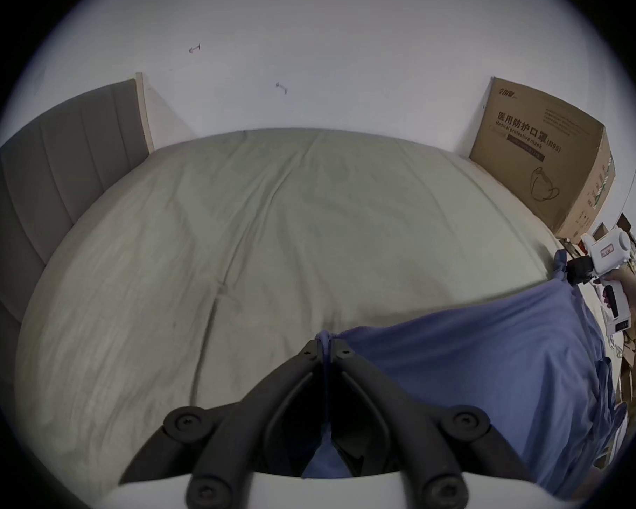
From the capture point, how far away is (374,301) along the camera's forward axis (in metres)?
0.163

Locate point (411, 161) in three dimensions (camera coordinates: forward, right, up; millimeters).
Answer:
(471, 255, 257)

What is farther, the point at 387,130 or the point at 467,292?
the point at 387,130

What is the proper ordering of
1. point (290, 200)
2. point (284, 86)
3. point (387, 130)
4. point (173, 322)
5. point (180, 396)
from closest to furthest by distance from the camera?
point (180, 396) → point (173, 322) → point (290, 200) → point (284, 86) → point (387, 130)

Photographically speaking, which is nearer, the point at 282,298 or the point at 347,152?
the point at 282,298

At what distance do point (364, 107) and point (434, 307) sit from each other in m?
0.782

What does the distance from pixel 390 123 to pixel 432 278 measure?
0.771 m

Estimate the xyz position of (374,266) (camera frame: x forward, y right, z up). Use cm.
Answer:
(19.2, 5.6, -1.2)

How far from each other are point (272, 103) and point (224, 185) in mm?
536

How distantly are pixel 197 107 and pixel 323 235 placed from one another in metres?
0.801

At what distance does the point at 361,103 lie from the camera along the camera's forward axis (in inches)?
24.25

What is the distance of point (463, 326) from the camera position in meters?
0.157

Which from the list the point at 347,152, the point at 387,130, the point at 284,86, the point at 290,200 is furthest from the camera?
the point at 387,130

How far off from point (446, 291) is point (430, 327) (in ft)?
0.153

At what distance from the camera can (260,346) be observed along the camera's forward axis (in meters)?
0.131

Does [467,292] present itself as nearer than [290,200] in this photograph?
Yes

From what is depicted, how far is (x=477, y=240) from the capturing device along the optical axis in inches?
9.52

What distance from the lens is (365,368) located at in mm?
72

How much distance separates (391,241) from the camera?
221 millimetres

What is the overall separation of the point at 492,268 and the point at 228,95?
90.7 cm

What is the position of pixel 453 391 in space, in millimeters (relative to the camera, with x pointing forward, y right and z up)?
(118, 116, -118)

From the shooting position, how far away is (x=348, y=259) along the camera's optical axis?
19.7 centimetres

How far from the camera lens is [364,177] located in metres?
0.345
